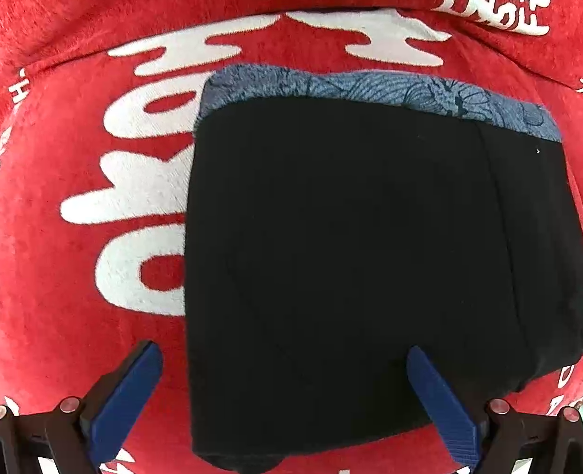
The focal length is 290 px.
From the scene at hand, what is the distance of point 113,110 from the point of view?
207 mm

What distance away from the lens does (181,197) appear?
189mm

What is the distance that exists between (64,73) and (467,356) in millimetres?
436

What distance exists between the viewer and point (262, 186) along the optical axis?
12.2 centimetres

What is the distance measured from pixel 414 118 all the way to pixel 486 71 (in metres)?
0.225

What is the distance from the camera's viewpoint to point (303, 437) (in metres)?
0.101

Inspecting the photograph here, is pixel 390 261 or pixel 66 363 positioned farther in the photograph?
pixel 66 363

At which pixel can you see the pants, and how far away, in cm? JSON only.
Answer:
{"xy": [367, 256], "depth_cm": 11.7}

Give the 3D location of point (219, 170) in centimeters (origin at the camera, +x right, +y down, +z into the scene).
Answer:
(-3.2, -3.0, 12.5)

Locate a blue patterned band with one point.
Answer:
[377, 88]

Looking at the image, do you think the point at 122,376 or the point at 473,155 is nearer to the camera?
the point at 122,376

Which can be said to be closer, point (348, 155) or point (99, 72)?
point (348, 155)

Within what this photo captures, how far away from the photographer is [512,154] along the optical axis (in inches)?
5.37

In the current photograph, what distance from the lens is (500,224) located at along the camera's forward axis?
124mm

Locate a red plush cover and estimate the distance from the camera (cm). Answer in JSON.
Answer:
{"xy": [56, 161], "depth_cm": 19.5}

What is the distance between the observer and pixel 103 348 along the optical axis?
0.546 ft

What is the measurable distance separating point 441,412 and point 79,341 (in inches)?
8.98

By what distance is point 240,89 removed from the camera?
133mm

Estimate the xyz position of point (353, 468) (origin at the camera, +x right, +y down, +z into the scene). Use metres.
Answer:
(0.050, 0.176, 0.169)

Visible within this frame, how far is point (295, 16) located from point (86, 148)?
230 mm
